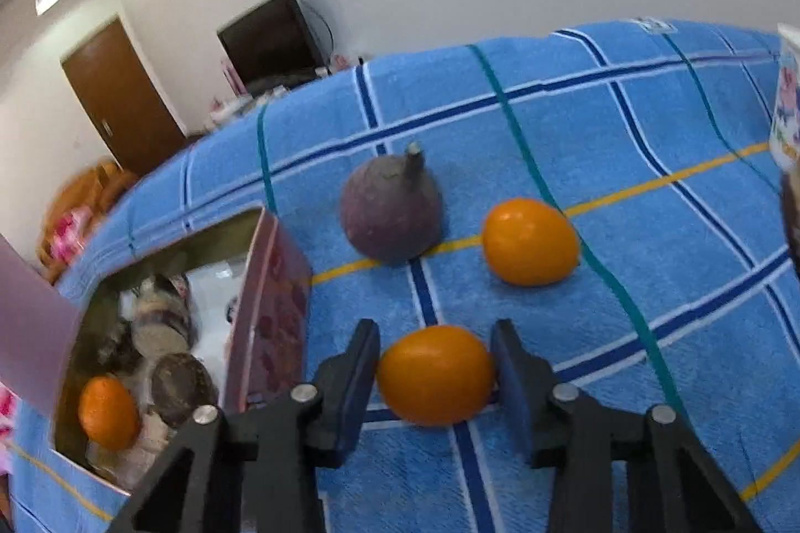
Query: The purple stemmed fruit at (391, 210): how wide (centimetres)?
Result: About 4.8cm across.
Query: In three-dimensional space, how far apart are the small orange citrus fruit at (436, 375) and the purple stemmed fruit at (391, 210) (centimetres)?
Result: Approximately 7.4cm.
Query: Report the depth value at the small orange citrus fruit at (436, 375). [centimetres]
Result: Roughly 9.5cm.
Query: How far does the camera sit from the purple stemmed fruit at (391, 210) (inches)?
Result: Approximately 5.6in.
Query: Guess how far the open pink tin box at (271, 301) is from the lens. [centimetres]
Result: Looks like 13.5cm.
